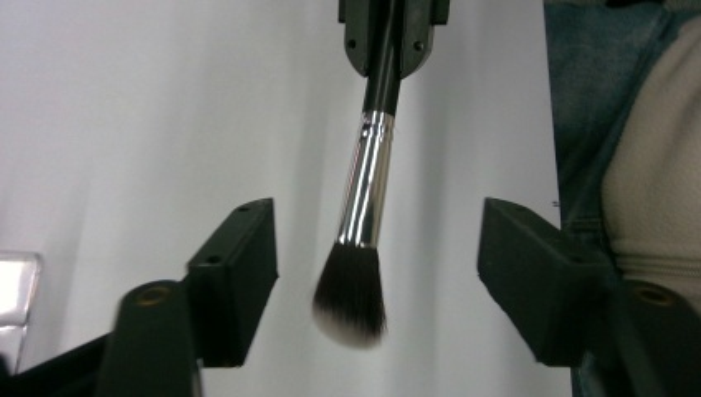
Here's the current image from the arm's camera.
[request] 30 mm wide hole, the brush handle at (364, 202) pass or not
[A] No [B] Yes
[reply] [B] Yes
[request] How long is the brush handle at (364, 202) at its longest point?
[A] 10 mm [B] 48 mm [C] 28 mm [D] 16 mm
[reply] [B] 48 mm
